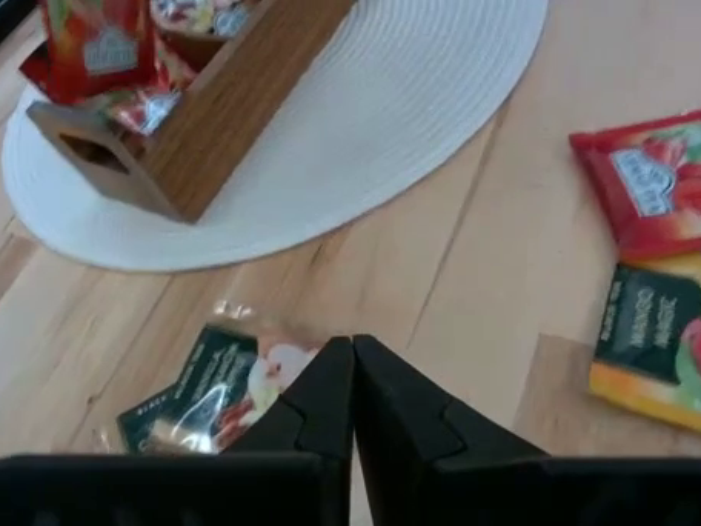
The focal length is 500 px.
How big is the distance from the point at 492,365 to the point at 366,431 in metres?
0.12

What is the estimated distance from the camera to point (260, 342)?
0.706 ft

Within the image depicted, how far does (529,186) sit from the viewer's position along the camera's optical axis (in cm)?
23.0

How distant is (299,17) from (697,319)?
249 mm

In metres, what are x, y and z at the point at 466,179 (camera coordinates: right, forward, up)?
(0.054, 0.239, 0.039)

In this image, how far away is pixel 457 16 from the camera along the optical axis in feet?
0.96

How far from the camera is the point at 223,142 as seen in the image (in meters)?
0.27

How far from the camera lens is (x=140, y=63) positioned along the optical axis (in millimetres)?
237

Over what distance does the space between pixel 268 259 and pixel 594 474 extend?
8.39 inches

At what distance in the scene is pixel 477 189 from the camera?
9.26 inches

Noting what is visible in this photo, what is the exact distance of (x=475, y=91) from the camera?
26.1 cm

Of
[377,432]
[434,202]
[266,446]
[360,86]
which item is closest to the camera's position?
[266,446]

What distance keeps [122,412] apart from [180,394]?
0.03 meters

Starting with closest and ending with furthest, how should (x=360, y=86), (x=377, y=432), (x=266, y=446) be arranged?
1. (x=266, y=446)
2. (x=377, y=432)
3. (x=360, y=86)

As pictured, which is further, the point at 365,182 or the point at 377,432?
the point at 365,182

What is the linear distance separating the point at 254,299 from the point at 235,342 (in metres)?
0.02

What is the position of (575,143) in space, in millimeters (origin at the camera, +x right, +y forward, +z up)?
(100, 232, 53)

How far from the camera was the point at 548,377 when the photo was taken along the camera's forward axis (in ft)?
0.61

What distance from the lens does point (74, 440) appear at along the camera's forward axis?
0.21 metres

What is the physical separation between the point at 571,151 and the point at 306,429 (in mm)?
212

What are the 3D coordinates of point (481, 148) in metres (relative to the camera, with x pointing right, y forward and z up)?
(0.062, 0.246, 0.055)

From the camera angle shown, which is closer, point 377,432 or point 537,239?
point 377,432
